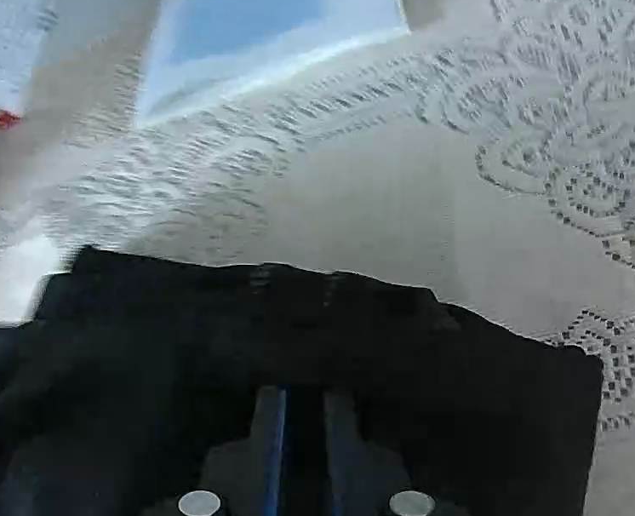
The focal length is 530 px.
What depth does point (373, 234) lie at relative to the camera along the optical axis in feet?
0.692

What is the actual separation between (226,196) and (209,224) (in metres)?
0.016

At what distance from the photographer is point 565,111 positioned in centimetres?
19.4

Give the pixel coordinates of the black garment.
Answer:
(263, 320)

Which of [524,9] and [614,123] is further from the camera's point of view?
[524,9]

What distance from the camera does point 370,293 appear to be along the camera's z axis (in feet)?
0.562

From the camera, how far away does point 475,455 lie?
13.3cm

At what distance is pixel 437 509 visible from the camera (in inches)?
3.10

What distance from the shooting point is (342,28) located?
0.249 metres

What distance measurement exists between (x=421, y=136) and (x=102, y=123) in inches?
8.42

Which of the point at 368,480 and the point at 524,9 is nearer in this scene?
the point at 368,480

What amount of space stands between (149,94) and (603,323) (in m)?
0.267

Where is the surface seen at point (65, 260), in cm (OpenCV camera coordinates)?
(-14.8, 0.2, 28.5)

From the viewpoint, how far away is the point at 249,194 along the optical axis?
244 mm

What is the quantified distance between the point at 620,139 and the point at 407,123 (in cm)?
9.3

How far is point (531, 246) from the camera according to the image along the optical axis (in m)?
0.183

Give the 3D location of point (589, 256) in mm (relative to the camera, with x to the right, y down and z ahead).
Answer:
(99, -1, 172)

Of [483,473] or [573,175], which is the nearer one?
[483,473]
